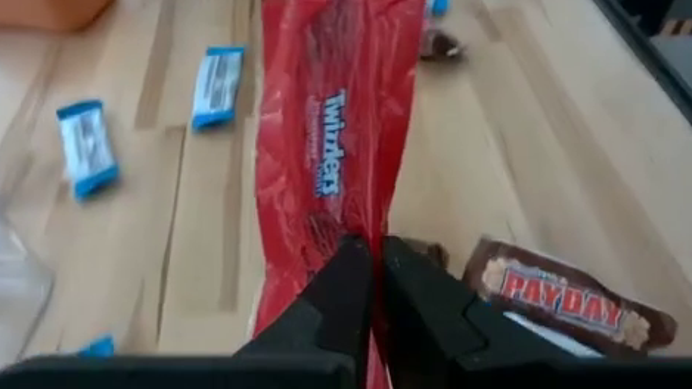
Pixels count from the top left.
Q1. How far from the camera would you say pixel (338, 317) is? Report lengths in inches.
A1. 2.7 in

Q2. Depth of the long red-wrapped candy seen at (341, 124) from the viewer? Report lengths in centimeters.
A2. 10.8 cm

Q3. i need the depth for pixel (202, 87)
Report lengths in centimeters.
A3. 36.6 cm

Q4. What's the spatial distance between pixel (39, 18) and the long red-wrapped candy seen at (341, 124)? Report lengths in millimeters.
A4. 450 mm

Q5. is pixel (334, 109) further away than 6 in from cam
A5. no

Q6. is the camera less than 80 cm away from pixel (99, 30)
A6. yes

